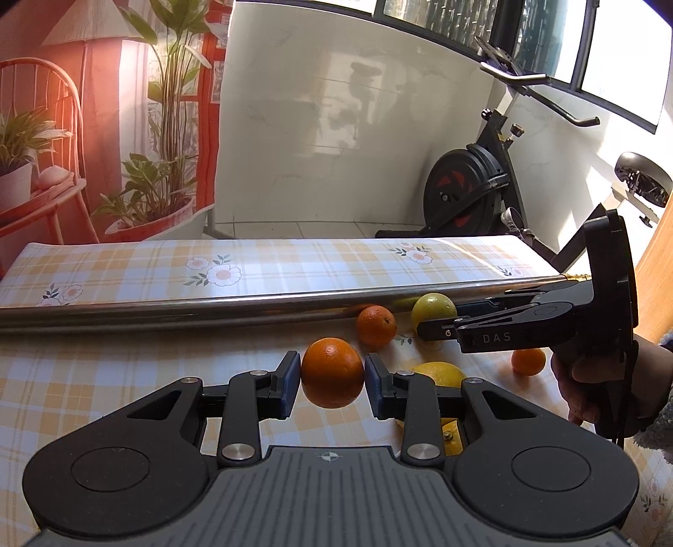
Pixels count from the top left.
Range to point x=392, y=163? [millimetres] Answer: 1437 millimetres
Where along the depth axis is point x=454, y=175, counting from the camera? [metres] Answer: 1.245 metres
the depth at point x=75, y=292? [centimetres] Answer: 26.4 centimetres
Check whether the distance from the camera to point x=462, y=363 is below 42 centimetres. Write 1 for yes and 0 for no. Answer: 1
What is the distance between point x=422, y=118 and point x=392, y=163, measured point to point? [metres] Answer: 0.276 metres
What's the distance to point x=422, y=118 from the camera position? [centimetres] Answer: 132.0 centimetres
